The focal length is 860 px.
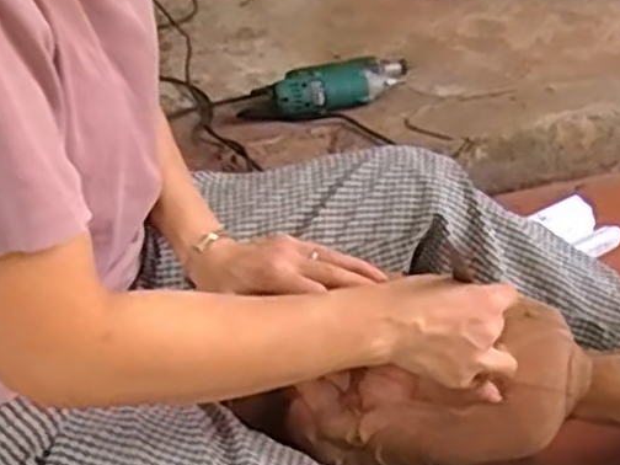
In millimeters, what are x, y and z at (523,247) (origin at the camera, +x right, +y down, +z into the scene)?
(223, 16, 886)

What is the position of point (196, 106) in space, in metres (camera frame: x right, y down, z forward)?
(-0.171, -0.191, 1.333)

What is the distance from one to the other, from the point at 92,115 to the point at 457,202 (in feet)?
1.36

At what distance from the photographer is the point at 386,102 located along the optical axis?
1278 millimetres

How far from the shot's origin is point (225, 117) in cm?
127.9

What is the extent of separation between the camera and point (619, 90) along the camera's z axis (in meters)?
1.18

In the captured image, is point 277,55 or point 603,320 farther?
point 277,55

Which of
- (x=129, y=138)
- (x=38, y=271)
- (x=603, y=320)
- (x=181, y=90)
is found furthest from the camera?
(x=181, y=90)

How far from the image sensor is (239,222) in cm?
87.4

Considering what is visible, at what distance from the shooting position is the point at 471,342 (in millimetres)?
593

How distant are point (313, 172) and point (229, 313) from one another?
0.37 metres

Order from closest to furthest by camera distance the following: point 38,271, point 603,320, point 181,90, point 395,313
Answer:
point 38,271 → point 395,313 → point 603,320 → point 181,90

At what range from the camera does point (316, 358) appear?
0.58 meters

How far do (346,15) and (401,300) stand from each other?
1.08 meters

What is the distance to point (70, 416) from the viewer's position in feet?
2.19

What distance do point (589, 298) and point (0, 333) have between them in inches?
22.98

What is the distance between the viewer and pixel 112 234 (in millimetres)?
671

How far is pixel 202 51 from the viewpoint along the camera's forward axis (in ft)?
4.94

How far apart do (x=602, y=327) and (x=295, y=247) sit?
340 mm

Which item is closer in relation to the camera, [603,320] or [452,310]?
[452,310]

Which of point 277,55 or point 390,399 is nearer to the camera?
point 390,399

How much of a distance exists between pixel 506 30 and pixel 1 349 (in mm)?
1157

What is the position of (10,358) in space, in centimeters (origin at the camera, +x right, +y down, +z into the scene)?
(-18.1, 7.7, 53.6)
